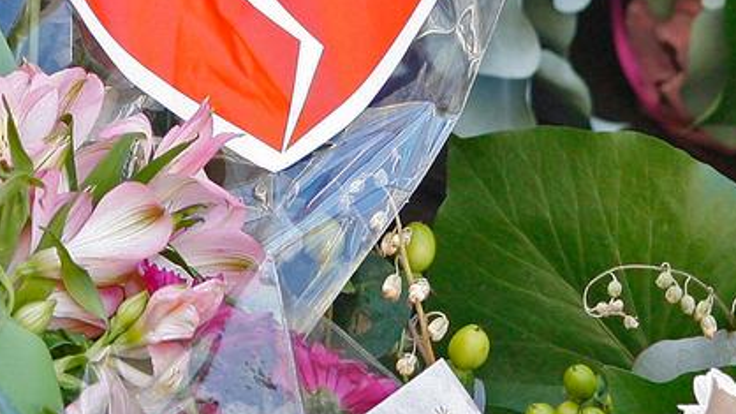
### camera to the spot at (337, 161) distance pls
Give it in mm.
670 mm

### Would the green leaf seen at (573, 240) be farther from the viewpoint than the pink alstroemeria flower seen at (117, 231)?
yes

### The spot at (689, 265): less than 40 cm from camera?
no

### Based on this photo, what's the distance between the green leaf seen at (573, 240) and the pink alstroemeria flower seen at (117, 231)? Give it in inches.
7.9 in

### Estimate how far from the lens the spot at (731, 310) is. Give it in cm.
71.1 cm

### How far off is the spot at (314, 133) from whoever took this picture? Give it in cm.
66.3 cm

